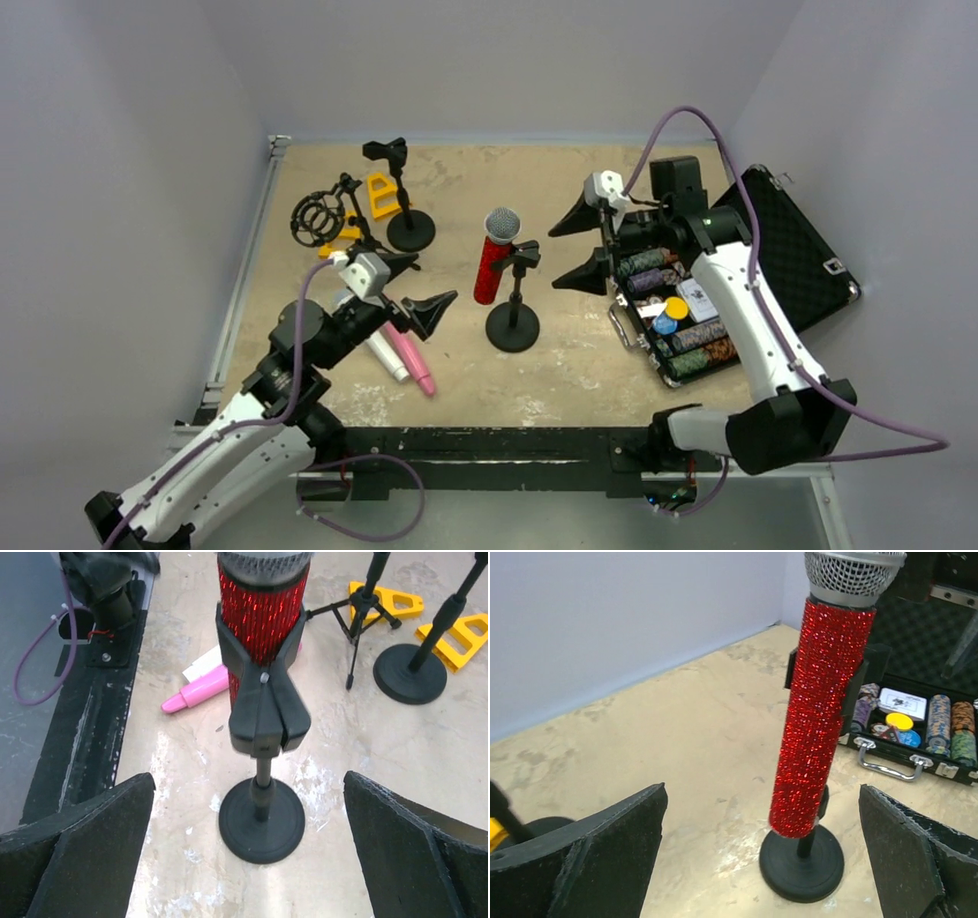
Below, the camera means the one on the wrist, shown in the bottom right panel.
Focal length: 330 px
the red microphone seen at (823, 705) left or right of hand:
right
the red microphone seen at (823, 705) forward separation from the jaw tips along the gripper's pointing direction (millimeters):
64
